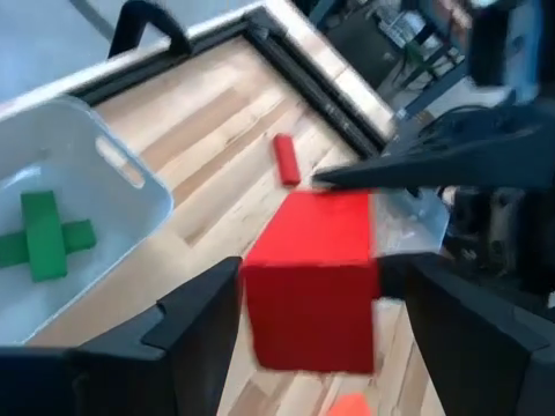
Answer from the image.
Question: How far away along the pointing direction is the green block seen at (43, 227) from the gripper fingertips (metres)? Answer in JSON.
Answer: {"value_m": 0.189}

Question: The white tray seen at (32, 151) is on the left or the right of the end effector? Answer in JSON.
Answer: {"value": "left"}

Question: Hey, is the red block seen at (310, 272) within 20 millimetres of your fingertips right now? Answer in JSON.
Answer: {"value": false}

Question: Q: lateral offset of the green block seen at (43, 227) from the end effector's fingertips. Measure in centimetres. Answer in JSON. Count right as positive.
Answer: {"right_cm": -22.2}

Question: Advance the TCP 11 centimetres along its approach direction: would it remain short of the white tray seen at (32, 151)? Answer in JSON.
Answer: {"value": true}

